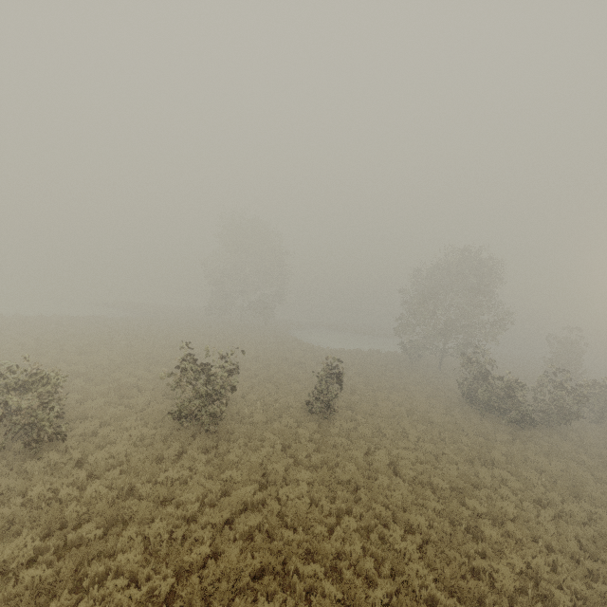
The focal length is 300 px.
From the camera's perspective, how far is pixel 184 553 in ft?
23.5

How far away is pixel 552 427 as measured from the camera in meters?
20.3

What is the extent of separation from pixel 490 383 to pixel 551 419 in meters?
3.89

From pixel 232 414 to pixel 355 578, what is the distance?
9.34m

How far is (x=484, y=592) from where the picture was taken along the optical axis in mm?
7508

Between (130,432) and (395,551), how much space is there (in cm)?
1011

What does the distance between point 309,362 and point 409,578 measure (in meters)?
22.0

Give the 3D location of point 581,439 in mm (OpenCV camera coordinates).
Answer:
(16825, 8226, 18344)

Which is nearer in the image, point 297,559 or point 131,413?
point 297,559

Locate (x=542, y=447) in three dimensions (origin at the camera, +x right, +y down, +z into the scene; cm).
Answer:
(1368, 824, 1741)

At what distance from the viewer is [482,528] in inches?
374

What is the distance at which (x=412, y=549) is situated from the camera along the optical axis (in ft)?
28.0

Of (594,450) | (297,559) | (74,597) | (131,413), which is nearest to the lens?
(74,597)

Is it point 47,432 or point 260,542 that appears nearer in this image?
point 260,542

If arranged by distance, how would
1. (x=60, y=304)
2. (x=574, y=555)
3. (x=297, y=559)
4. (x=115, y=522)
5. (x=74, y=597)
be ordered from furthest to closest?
(x=60, y=304), (x=574, y=555), (x=115, y=522), (x=297, y=559), (x=74, y=597)

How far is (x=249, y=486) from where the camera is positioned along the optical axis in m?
10.1

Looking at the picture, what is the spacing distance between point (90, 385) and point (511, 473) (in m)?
21.4

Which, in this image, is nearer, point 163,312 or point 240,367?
point 240,367

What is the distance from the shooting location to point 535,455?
16.2 meters
